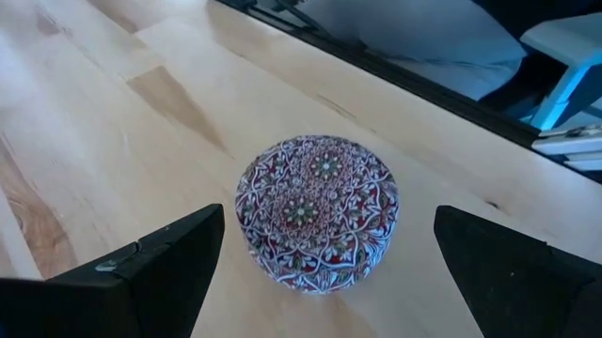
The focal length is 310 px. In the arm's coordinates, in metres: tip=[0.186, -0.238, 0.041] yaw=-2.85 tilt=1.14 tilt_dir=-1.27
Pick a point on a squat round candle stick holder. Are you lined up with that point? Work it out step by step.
Squat round candle stick holder: pixel (318, 200)
Where the gripper would land if lowered straight down: (329, 245)
Offset right in the image: about -0.004 m
Offset up in the image: about 0.022 m
Image right, in the arm's axes = (cos(yaw), sin(yaw)) = (cos(-2.85), sin(-2.85)) = (-0.958, -0.287)
Image up, in the arm's axes = (-sin(yaw), cos(yaw)) = (0.287, -0.958)
Move = offset right * image right + offset up * image up = -0.004 * (-0.958, -0.287) + 0.022 * (0.287, -0.958) = (0.010, -0.020) m
Goal = tip + move = (0.186, -0.238) + (0.010, -0.020) = (0.196, -0.258) m
Distance to move = sqrt(0.010^2 + (-0.020)^2) = 0.022 m
Lined up (within 0.02 m)? 0.022 >= 0.02, so no
